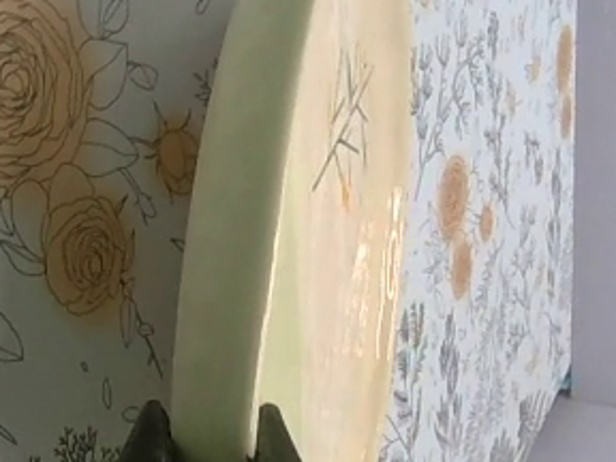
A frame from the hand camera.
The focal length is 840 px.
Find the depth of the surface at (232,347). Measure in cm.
11.3 centimetres.
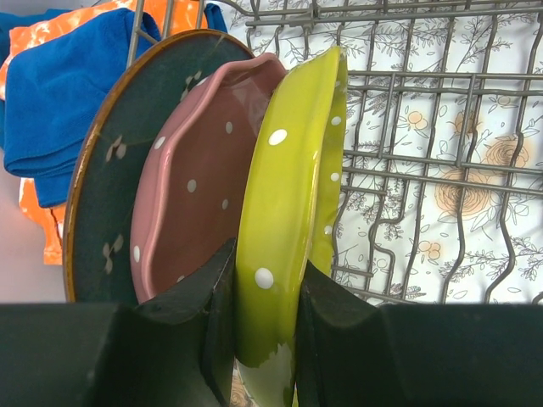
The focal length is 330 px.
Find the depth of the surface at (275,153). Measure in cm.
10.6 centimetres.
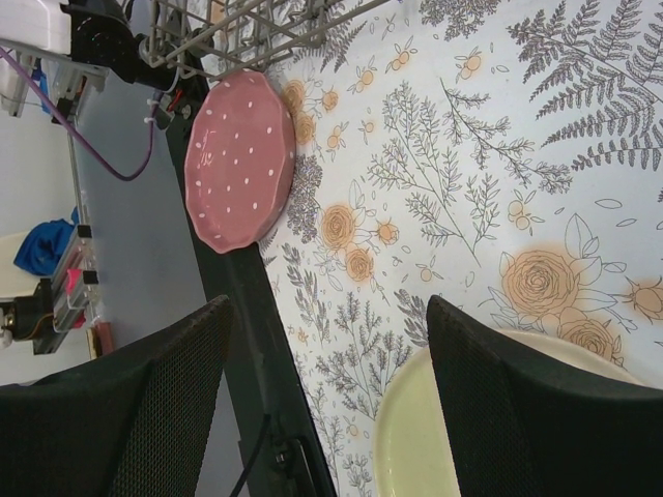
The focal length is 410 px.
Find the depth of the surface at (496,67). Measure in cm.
26.4 centimetres.
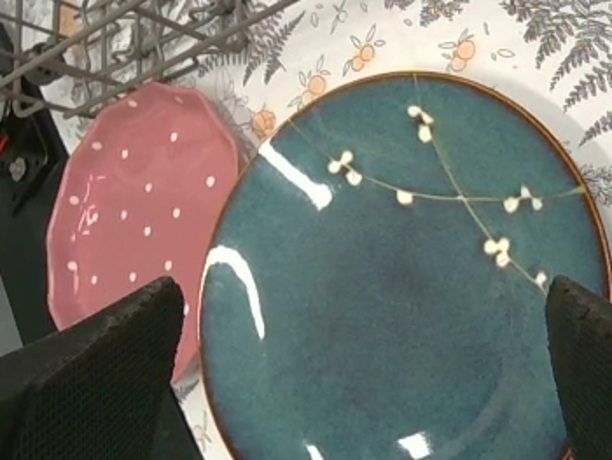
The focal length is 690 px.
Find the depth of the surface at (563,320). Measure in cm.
13.0 centimetres.
